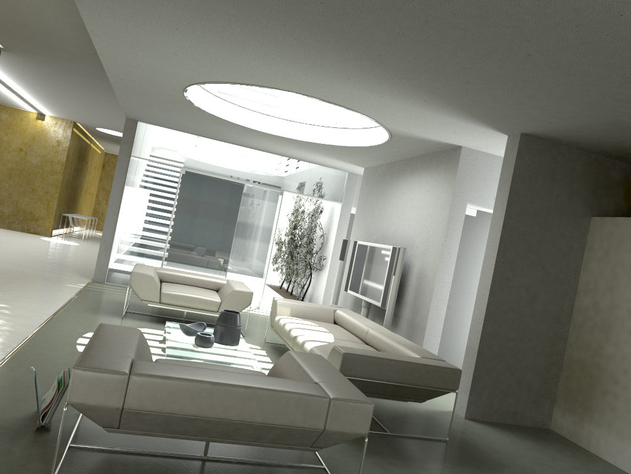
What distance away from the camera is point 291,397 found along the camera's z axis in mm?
2696

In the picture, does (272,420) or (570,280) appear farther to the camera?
(570,280)

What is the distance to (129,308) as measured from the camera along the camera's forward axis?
7144mm

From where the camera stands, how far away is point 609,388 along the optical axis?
474 cm

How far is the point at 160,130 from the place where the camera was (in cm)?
904

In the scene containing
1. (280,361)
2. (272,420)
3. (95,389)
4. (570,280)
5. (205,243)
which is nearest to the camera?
(95,389)

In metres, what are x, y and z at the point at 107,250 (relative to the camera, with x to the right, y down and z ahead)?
(-3.39, 0.22, 8.91)

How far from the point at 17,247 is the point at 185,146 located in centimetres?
483

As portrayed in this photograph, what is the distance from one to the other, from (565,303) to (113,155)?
69.6ft

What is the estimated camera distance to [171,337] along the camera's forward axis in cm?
507

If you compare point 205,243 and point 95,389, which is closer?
point 95,389

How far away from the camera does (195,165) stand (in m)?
9.22

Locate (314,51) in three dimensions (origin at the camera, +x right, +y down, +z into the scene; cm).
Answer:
(-1, -136, 403)

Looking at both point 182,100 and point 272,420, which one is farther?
point 182,100

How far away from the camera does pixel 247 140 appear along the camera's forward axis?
28.6ft

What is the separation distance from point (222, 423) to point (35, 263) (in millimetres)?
8145

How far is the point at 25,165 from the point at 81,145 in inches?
94.1

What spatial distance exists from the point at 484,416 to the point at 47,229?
1368 cm

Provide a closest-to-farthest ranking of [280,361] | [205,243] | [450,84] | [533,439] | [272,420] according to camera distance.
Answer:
[272,420], [280,361], [450,84], [533,439], [205,243]

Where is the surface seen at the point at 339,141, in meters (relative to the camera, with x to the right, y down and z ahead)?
(0.33, -1.32, 7.50)

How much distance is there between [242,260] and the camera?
9455 millimetres

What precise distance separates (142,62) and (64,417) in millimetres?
3820

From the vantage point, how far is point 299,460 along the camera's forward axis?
3.34m
